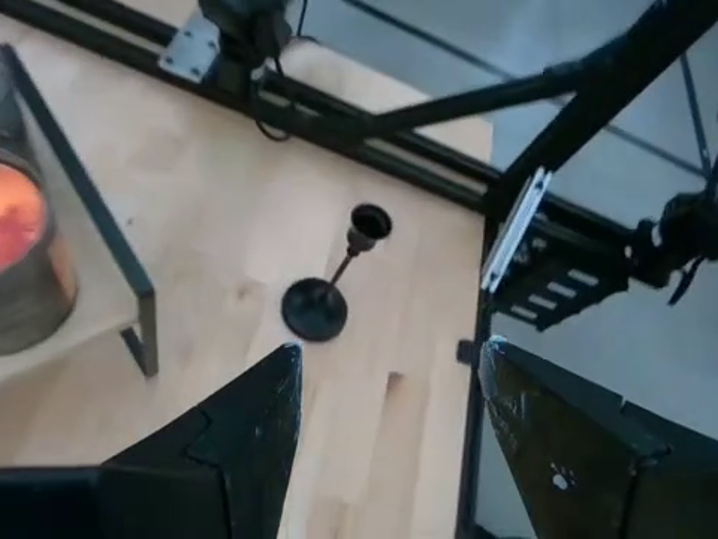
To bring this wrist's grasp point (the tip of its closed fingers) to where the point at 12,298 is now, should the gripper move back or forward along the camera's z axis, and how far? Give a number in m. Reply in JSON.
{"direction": "forward", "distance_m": 0.105}

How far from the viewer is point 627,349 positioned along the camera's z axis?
5.901 feet

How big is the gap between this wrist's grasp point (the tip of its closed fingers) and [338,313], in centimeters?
38.4

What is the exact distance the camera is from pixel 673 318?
6.466 ft

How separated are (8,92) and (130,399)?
256 millimetres

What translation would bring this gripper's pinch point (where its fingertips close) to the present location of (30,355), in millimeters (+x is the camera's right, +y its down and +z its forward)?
(-189, 28, 151)

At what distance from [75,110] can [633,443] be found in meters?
0.59

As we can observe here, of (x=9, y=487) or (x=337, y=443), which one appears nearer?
(x=9, y=487)

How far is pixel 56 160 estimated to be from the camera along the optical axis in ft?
0.95

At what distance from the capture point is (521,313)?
0.78 metres

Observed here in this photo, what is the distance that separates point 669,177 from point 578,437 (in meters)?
2.83

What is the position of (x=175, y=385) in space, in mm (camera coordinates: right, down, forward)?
(-160, 101, 416)

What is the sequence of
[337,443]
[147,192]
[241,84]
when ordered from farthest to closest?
[241,84] > [147,192] > [337,443]

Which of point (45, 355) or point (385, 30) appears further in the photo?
point (385, 30)

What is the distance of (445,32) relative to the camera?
2.43 meters

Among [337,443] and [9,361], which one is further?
[337,443]

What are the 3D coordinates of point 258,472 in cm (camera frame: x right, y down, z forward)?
(-1.5, 3.0, 7.1)

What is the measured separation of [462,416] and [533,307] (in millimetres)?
323

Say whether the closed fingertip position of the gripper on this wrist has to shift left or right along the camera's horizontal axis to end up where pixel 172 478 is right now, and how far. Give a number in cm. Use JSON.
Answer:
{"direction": "left", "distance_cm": 2.4}

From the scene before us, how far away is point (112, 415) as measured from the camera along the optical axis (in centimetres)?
38.8

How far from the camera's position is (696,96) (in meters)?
2.93

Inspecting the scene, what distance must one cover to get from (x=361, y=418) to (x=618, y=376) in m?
1.57

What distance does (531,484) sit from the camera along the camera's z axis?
85 mm

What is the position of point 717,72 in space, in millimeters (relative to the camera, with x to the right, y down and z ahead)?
(2285, -1256, 3150)

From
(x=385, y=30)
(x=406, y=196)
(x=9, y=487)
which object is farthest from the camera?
(x=385, y=30)

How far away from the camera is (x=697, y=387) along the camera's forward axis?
1834 millimetres

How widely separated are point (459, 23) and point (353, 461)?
8.482 ft
